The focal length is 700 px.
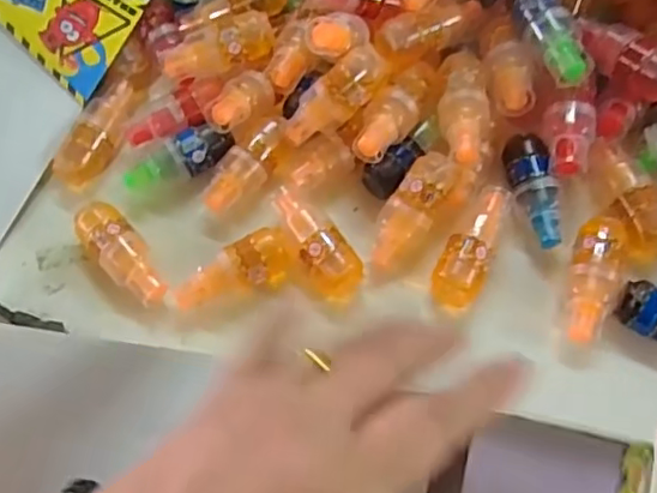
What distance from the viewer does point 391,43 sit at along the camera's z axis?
1.494 ft

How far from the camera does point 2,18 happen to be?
0.470 meters

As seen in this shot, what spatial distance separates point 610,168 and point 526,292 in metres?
0.100

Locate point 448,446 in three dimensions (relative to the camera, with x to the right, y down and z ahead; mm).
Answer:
(38, 62, 220)

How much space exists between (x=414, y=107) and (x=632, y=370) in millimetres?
205

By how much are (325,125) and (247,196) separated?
2.73 inches

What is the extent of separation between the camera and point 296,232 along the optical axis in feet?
1.445

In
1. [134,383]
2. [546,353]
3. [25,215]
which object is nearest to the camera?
[134,383]

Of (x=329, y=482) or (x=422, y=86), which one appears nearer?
(x=329, y=482)

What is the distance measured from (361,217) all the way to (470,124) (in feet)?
0.304

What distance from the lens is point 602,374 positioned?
1.378 feet

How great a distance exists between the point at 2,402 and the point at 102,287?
17.8 centimetres

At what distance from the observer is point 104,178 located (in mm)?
486

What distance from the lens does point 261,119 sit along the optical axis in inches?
18.78

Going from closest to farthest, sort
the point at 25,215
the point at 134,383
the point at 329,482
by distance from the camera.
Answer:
the point at 329,482 < the point at 134,383 < the point at 25,215

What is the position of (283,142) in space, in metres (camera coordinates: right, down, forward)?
(-0.030, -0.070, 0.474)

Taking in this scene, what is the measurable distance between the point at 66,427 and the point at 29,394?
0.070 ft

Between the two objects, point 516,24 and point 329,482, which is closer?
point 329,482

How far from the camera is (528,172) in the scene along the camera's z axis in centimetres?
45.2

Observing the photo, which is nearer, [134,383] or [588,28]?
[134,383]

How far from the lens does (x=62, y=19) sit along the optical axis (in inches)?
18.92

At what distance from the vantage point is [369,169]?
1.505ft

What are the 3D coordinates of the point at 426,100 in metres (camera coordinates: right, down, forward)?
(0.063, -0.094, 0.453)
